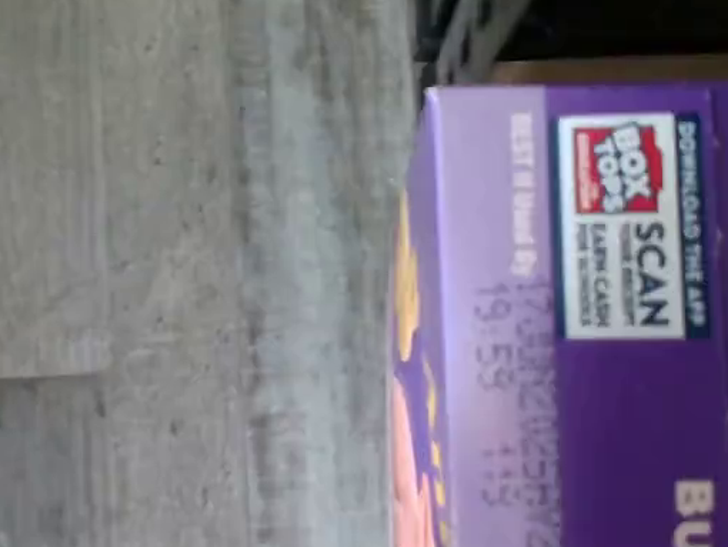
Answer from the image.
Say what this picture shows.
A purple box with a Box Tops label and a printed best-by date is seen close up against a grey wood-look surface.
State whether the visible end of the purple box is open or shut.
Shut
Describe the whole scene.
A purple carton fills the right side of the view, with a lighter purple strip carrying a stamped date and a Box Tops label beside it. A grey, wood-grained surface covers the left side. Something dark and a strip of brown are partly visible along the top edge.
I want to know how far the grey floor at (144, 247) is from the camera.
about 385 millimeters
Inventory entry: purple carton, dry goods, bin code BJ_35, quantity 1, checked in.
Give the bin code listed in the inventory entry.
The bin code is BJ_35.
